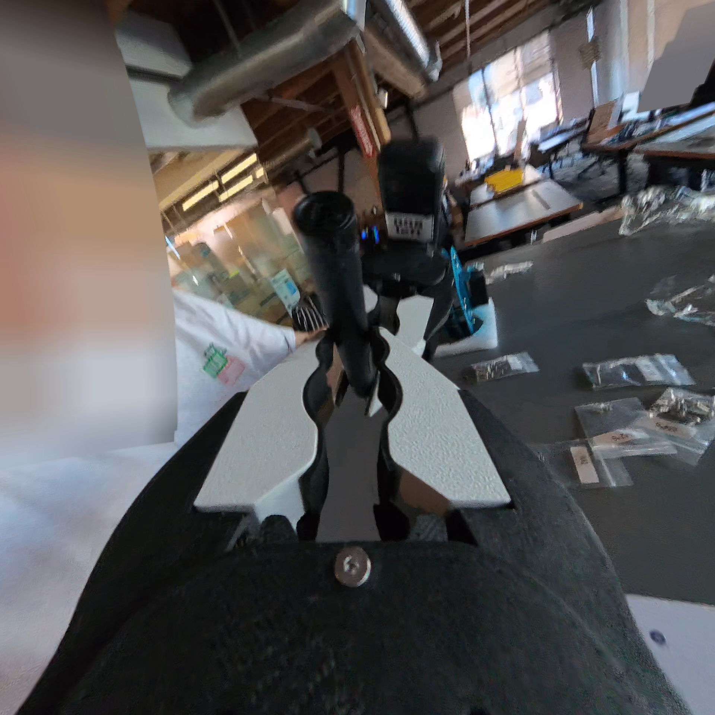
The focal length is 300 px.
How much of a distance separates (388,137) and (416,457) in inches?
156.26

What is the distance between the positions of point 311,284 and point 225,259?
1.34m

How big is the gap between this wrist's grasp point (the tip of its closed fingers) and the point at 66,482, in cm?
26.7

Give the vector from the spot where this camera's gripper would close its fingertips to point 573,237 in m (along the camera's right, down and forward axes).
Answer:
(0.402, -0.210, 0.402)

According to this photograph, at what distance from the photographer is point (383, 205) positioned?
9.19 inches

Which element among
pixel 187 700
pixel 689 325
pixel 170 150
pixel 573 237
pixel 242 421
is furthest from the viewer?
pixel 170 150

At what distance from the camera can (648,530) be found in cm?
17.1

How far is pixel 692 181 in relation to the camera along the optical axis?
97.68 inches

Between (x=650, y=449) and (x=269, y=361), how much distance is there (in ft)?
1.32

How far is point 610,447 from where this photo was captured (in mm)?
212

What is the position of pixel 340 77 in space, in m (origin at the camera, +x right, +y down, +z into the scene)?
(-0.162, -2.735, 2.931)

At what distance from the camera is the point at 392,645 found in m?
0.04

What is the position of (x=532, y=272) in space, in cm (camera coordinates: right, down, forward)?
(29.4, -14.3, 50.3)

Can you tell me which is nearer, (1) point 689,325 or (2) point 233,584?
(2) point 233,584

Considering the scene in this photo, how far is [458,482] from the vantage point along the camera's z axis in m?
0.07

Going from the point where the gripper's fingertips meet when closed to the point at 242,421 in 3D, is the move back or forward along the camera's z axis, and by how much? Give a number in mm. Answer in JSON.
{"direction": "back", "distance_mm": 69}

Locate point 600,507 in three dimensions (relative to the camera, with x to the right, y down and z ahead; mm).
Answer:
(153, 95, 190)

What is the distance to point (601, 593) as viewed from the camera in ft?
0.17

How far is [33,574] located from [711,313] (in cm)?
58.3

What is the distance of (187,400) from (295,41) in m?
3.05

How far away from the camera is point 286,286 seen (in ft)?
12.24

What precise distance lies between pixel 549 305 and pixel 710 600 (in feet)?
1.09

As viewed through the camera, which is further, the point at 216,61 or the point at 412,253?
the point at 216,61

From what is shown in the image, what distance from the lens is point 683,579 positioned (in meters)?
0.15

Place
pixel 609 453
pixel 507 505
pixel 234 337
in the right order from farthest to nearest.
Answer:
1. pixel 234 337
2. pixel 609 453
3. pixel 507 505

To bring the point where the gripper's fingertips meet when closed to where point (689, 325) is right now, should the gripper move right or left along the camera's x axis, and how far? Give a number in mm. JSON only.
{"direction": "right", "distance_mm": 309}
